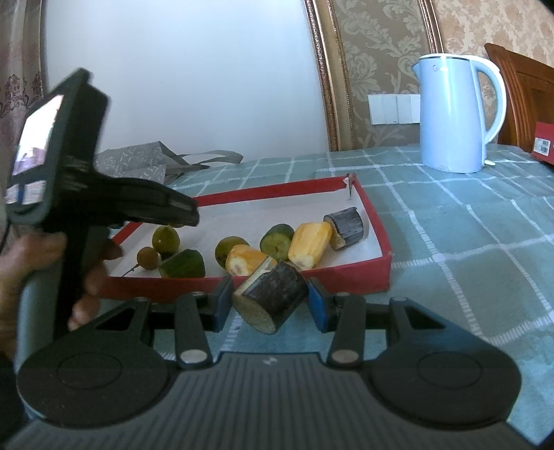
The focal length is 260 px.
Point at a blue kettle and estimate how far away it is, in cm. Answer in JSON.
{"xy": [454, 136], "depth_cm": 37.2}
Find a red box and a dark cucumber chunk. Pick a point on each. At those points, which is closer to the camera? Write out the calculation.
Red box: pixel (368, 275), depth ≈ 17.8 cm
Dark cucumber chunk: pixel (347, 224), depth ≈ 23.3 cm
Comparison: 17.8 < 23.3
Closer: red box
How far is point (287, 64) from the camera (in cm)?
69.9
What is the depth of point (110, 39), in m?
0.700
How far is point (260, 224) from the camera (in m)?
0.322
